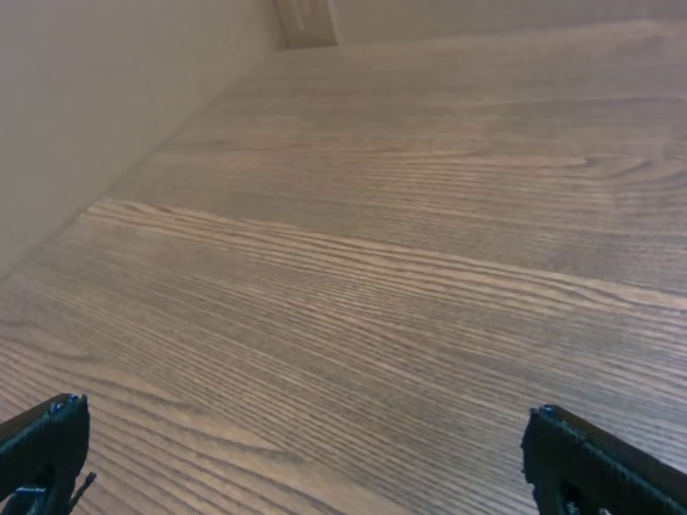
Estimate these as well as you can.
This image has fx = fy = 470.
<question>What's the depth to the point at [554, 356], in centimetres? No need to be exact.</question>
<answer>Close to 25 centimetres.</answer>
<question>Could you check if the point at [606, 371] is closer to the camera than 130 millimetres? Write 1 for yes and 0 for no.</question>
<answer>0</answer>
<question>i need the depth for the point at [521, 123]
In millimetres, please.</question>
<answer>It's 413 millimetres away.</answer>
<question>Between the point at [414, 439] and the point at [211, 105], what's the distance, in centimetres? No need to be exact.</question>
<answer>About 55 centimetres, straight-line.</answer>
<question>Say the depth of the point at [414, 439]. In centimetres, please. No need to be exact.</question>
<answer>Around 23 centimetres.</answer>
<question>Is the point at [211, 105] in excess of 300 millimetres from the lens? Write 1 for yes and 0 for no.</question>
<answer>1</answer>
